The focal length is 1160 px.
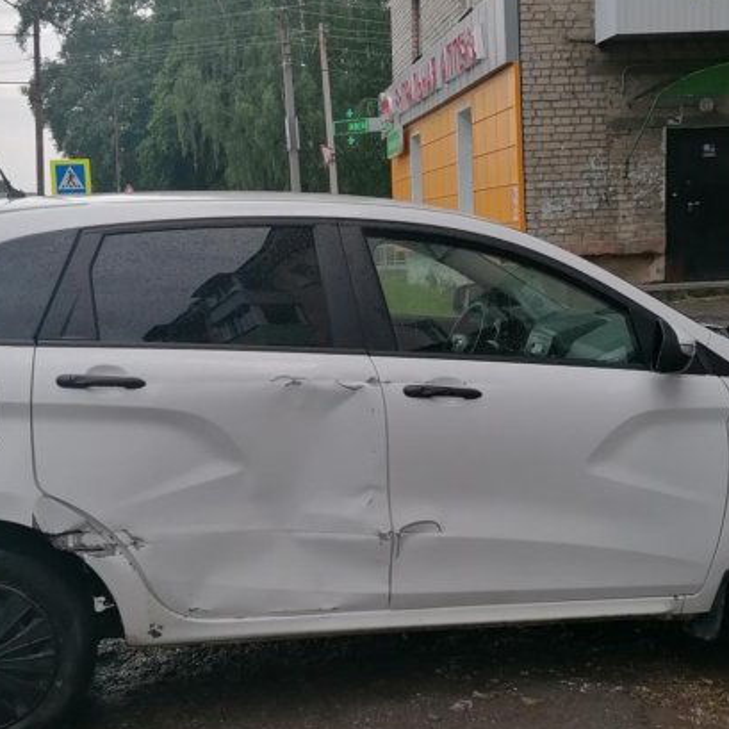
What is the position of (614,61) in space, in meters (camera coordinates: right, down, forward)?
(3.52, -4.27, 16.45)

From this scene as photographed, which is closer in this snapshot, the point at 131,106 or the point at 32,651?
the point at 32,651

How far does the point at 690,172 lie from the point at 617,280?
13.9 meters

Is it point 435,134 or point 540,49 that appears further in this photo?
point 435,134

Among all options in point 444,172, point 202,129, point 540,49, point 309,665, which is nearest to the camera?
point 309,665

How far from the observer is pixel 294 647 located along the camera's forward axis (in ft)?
14.3

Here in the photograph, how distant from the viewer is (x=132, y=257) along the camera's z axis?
140 inches

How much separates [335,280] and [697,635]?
67.6 inches

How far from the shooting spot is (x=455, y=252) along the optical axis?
3834mm

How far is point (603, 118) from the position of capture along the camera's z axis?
16.5m

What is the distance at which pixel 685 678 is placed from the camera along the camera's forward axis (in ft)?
12.9

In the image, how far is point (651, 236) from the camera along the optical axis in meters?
16.8

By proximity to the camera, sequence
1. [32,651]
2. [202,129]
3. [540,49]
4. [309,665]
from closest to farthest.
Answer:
1. [32,651]
2. [309,665]
3. [540,49]
4. [202,129]

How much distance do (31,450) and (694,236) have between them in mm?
15049

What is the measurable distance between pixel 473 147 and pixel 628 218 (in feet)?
11.7

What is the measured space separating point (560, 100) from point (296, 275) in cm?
1354

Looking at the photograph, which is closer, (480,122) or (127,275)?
(127,275)

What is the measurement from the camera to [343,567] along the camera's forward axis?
3536mm

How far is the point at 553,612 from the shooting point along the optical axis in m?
3.71

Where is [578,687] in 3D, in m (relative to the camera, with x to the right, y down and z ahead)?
(0.72, 1.08, 3.87)

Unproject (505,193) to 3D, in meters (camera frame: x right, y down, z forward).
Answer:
(2.10, -2.55, 17.37)

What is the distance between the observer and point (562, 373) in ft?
12.0

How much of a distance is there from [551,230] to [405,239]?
43.1ft
